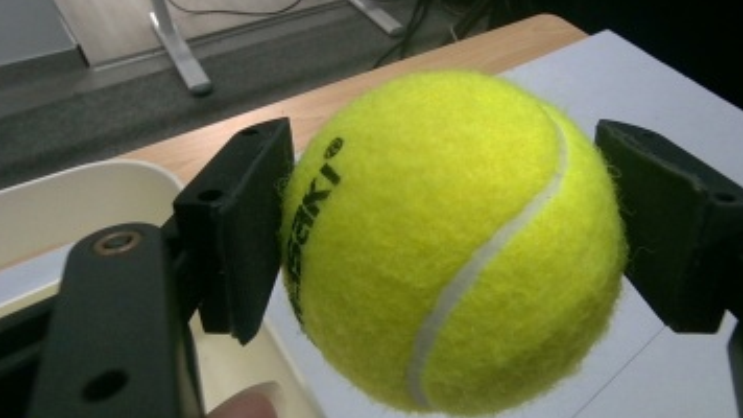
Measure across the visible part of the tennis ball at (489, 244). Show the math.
True size ~ 6.3 cm
Edges: (284, 244), (625, 244)
Size in the image = 625 - 284 = 341 px
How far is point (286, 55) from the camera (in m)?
1.71
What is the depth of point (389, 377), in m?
0.08
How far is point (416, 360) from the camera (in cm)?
7.4
